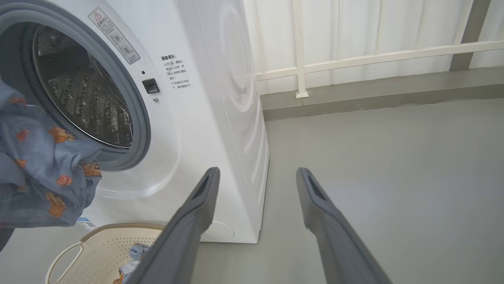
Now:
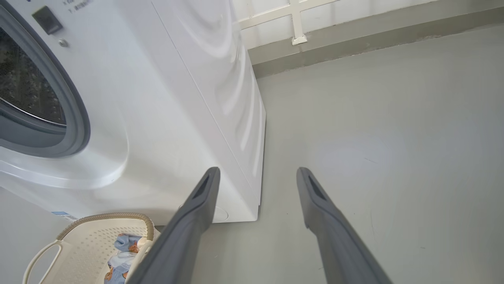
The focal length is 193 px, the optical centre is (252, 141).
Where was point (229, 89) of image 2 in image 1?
[248, 134]
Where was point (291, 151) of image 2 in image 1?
[289, 188]
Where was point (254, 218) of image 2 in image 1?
[255, 241]
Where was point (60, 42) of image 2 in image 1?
[154, 99]
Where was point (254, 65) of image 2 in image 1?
[264, 110]
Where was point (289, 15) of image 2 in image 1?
[296, 75]
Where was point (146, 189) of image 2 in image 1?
[173, 204]
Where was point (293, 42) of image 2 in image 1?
[297, 95]
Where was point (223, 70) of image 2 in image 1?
[246, 120]
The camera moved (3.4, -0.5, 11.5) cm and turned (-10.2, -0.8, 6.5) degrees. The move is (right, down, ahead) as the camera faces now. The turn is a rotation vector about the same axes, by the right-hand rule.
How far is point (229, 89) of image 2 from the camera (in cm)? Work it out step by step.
In image 1: (248, 134)
Lens distortion: small
With the camera's turn undone = (248, 134) rotated by (10.2, 0.8, -6.5) degrees = (248, 99)
Parallax in x = 248 - 229 = 19 px
Pixels from centre = 248 - 252 = -4 px
Depth = (focal length * move right - pixels from centre * move ahead) / parallax = (193 * 3.4 - (-4) * 11.5) / 19 = (656.2 - (-46)) / 19 = 702.2 / 19 = 37.0 cm
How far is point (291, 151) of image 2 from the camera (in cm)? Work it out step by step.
In image 1: (289, 188)
Lens distortion: small
With the camera's turn undone = (289, 188) rotated by (10.2, 0.8, -6.5) degrees = (294, 148)
Parallax in x = 294 - 291 = 3 px, too small to triangulate
Depth by eye ≈ 56.4 cm
